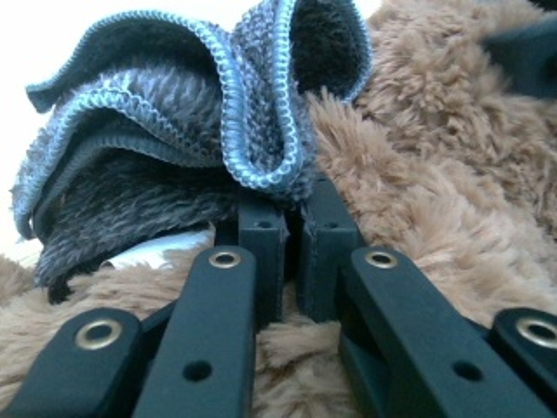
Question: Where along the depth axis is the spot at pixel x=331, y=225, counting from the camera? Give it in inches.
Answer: 3.3 inches

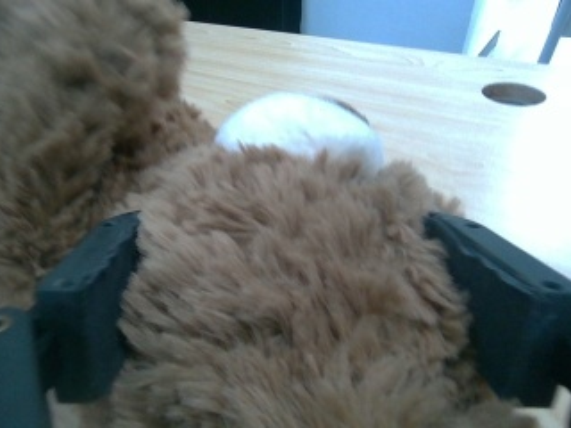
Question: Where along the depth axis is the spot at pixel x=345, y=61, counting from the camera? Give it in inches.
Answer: 17.5 inches

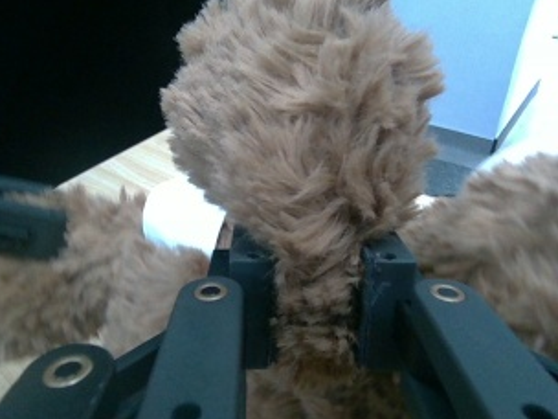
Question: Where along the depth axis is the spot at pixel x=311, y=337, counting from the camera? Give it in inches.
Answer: 3.4 inches

